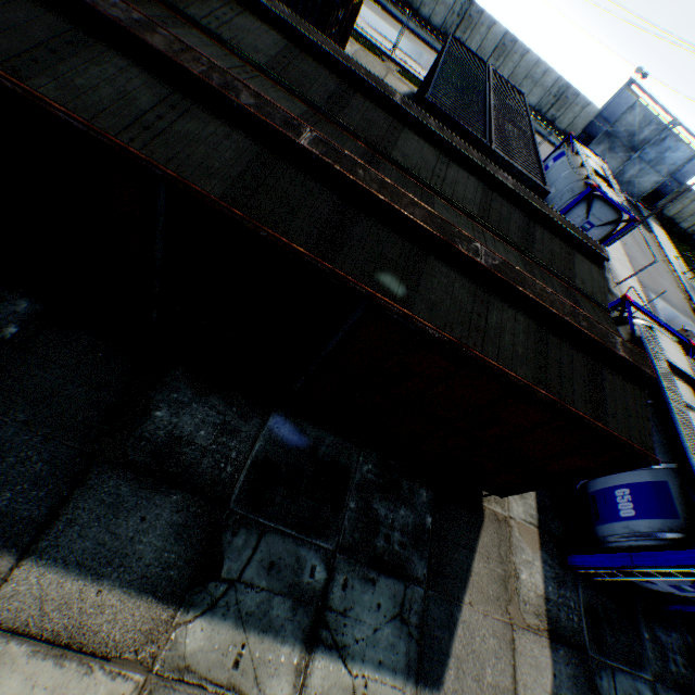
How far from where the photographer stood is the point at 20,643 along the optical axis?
390 centimetres

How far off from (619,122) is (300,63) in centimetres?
3947

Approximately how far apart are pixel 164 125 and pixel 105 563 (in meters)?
5.44

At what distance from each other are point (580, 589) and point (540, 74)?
39323 mm

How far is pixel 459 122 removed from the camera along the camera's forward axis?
11117mm

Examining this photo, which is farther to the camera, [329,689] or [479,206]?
[479,206]

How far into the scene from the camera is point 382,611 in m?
5.75

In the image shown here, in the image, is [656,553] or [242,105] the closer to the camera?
[242,105]

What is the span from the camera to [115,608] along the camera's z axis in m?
4.38

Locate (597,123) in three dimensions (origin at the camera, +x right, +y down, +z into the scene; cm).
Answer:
(2316, -2075, 3216)

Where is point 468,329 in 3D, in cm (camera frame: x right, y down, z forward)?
(161, -24, 463)

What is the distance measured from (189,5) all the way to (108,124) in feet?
12.5

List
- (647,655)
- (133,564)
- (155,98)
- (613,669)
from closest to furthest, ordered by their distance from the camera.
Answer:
(155,98)
(133,564)
(613,669)
(647,655)

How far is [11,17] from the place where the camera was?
358 centimetres

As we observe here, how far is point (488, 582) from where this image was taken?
689 cm

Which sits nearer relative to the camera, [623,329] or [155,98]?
[155,98]

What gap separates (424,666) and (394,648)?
595 millimetres

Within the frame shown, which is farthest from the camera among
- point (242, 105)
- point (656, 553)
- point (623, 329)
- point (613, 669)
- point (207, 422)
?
point (623, 329)

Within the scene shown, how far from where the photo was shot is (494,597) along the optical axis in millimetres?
6789

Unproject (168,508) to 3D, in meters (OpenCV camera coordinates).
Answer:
(-2.64, 2.38, 5.13)

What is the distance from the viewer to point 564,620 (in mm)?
7242

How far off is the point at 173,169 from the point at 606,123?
4260cm

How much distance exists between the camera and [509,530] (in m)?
7.76
